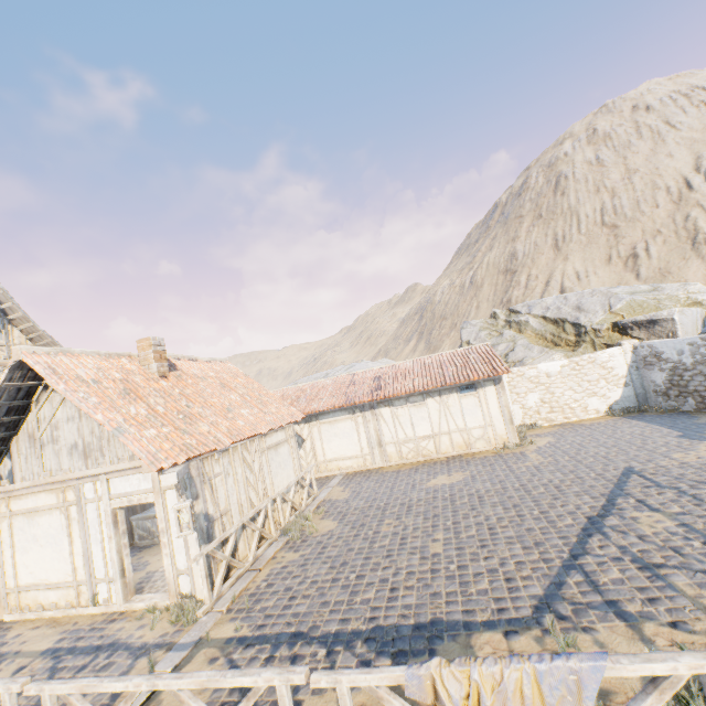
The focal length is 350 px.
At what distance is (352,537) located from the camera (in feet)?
29.5

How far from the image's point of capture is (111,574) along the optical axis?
7.89 meters

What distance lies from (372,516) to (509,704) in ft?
24.8

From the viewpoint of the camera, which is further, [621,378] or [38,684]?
[621,378]

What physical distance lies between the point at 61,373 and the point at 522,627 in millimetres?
9757

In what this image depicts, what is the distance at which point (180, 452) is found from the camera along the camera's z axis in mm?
7438

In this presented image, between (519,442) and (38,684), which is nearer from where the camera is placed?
(38,684)

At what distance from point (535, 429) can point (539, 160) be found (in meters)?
81.7

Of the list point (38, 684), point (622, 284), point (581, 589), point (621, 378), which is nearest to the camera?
point (38, 684)

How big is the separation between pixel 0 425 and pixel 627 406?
22491mm

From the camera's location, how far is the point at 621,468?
9.79 m

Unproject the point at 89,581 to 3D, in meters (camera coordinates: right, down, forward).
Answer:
(-5.94, 5.17, 7.97)

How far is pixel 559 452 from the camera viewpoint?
12375 mm

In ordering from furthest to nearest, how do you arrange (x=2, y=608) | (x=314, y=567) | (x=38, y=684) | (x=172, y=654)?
(x=2, y=608) > (x=314, y=567) > (x=172, y=654) > (x=38, y=684)

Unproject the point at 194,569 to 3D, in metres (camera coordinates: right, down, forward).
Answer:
(-3.24, 4.44, 7.23)

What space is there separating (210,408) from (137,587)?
4.60 meters

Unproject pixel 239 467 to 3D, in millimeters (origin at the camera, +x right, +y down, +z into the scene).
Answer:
(-3005, 3035, 9383)

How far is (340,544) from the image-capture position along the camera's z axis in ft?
28.7

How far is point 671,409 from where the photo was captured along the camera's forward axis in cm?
1507

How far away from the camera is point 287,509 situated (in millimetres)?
10828

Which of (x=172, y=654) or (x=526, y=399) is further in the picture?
(x=526, y=399)

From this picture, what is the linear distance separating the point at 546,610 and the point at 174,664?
572 cm

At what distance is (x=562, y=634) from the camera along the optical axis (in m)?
4.39
